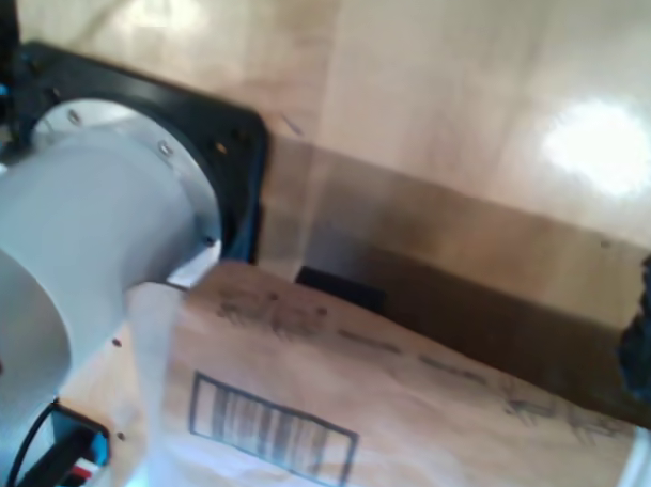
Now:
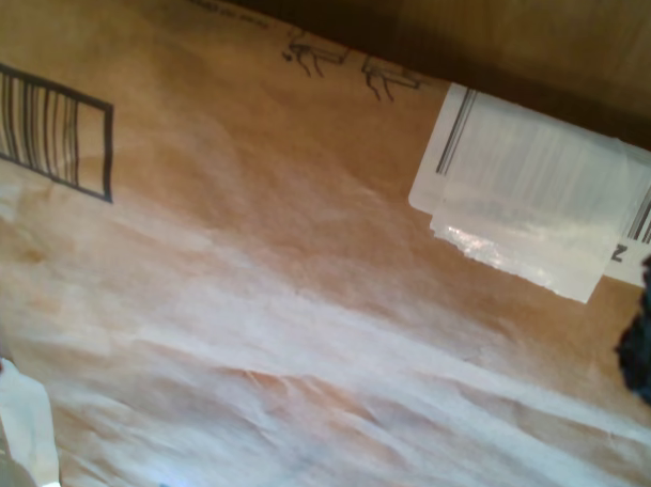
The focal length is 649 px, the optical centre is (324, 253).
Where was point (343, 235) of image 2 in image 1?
out of view
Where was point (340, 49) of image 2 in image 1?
[546, 399]
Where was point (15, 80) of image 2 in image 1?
[274, 410]
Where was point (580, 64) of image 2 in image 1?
out of view
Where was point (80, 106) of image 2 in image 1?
[330, 432]
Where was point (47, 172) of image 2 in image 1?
[288, 468]
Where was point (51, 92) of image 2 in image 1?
[305, 420]
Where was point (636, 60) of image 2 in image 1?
out of view
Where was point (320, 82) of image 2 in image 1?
[534, 431]
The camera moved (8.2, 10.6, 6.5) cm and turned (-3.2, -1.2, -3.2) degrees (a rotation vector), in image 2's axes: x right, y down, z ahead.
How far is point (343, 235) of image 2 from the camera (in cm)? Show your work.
Match in image 1: out of view, so can't triangulate
Depth ≈ 19.9 cm
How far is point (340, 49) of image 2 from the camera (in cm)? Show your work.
Match in image 1: (546, 399)
Lens distortion: small
Without the rotation = (546, 399) rotated by (3.2, 1.2, 3.2) degrees = (551, 375)
Parallax in y = 375 - 49 = 326 px
Pixels from centre = 375 - 253 = 122 px
Depth = (focal length · move down - pixels from centre · move ahead) / parallax = (649 · 10.6 - 122 · 6.5) / 326 = (6879.4 - 793) / 326 = 6086.4 / 326 = 18.7 cm
